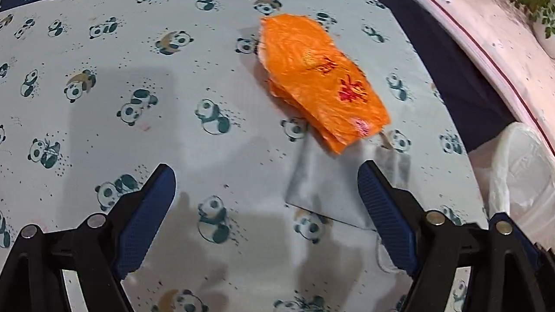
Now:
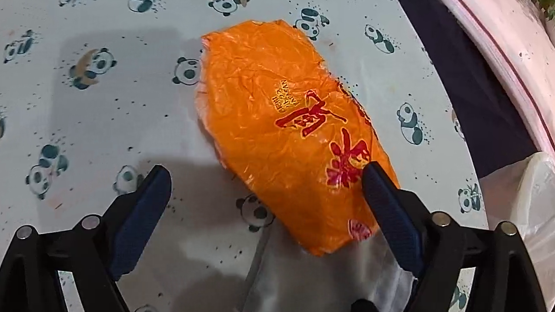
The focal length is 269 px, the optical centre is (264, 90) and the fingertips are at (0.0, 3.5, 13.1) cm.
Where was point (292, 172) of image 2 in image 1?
[318, 92]
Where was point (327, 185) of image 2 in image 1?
[340, 100]
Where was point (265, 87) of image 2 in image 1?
[298, 50]
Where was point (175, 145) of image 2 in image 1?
[240, 87]
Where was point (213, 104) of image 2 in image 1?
[269, 54]
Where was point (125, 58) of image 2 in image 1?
[199, 37]
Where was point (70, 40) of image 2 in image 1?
[152, 25]
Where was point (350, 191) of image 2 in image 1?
[354, 104]
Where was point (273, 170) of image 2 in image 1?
[307, 90]
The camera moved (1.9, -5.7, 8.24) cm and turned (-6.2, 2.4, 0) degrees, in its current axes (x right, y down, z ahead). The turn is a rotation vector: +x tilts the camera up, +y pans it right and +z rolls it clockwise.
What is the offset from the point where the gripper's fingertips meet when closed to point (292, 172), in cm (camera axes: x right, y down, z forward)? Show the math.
Same point in image 1: (318, 92)
Lens distortion: small
With the camera's turn undone = (318, 92) rotated by (6.2, -2.4, 0) degrees = (307, 63)
Shift in y = 63 - 172 = -109 px
Pixels from centre = 63 - 90 = -27 px
Depth = (focal length × move down - pixels from centre × move ahead) / shift = (269 × (-5.7) - (-27) × 8.24) / (-109) = (-1533.3 - (-222.48)) / (-109) = -1310.82 / (-109) = 12.0 cm
Right of the camera ≈ 1.3 cm
Down from the camera ≈ 3.8 cm
From the fingertips = (right, down, depth) - fingertips = (1.3, 3.8, 12.0) - (0.0, 3.5, 13.1) = (1.3, 0.3, -1.1) cm
Would the fingertips close on that exact spot? yes
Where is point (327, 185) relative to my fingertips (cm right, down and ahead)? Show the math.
Same point in image 1: (340, 100)
Lens distortion: small
With the camera's turn undone = (340, 100) rotated by (6.2, -2.4, 0) degrees = (328, 71)
Shift in y = 71 - 185 = -114 px
Pixels from centre = 71 - 90 = -19 px
Depth = (focal length × move down - pixels from centre × move ahead) / shift = (269 × (-5.7) - (-19) × 8.24) / (-114) = (-1533.3 - (-156.56)) / (-114) = -1376.74 / (-114) = 12.1 cm
Right of the camera ≈ 3.0 cm
Down from the camera ≈ 4.5 cm
From the fingertips = (right, down, depth) - fingertips = (3.0, 4.5, 12.1) - (0.0, 3.5, 13.1) = (3.0, 1.0, -1.0) cm
Would the fingertips close on that exact spot? maybe
